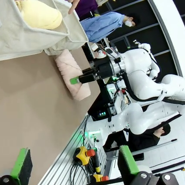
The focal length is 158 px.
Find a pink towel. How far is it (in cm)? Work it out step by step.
Location: (72, 74)
Edge pixels: (61, 52), (83, 98)
Size in pixels = √((83 - 61)² + (98 - 52)²) = 51 px
Actual size ≈ 20.8 cm
Distance from the camera = focal length · actual size / size in pixels = 158 · 20.8 / 51 = 64.4 cm
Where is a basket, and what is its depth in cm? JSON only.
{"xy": [8, 36], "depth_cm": 30.3}
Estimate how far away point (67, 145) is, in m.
0.813
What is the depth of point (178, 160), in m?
2.250
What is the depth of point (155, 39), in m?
3.560
